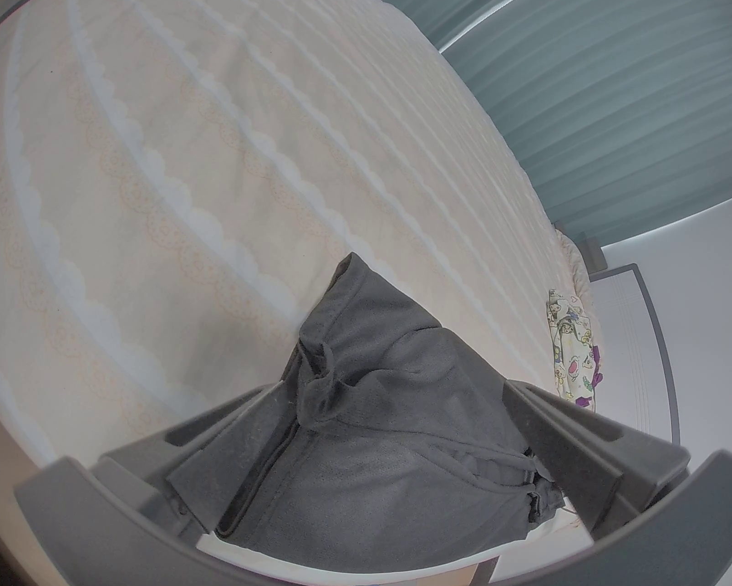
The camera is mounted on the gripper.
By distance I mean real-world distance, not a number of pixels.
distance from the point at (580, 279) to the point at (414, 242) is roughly 128.9 centimeters
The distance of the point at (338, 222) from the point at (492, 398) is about 23.2 centimeters.
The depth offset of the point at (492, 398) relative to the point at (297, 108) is 3.7 centimeters.
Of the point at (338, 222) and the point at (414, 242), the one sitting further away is the point at (414, 242).
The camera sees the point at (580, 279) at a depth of 95.2 centimeters.
